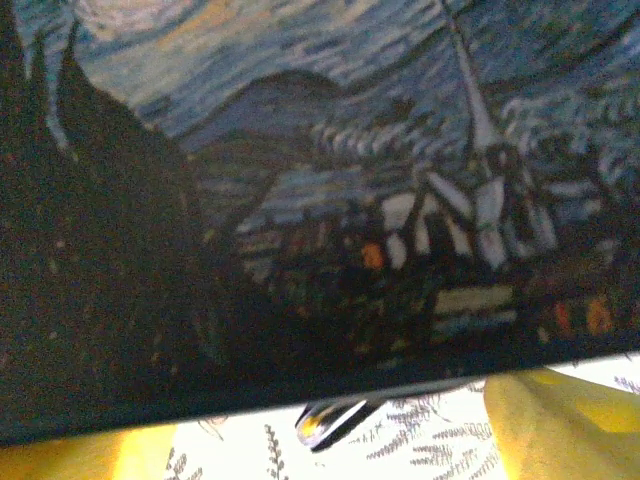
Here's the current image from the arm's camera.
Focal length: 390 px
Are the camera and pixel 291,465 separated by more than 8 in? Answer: no
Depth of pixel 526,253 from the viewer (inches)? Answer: About 1.6 in from the camera.
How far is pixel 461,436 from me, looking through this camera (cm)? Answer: Around 10.7 cm.
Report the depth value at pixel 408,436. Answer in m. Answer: It's roughly 0.109 m from the lens.
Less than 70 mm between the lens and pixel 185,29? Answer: yes
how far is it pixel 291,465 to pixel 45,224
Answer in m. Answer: My estimate is 0.095 m.
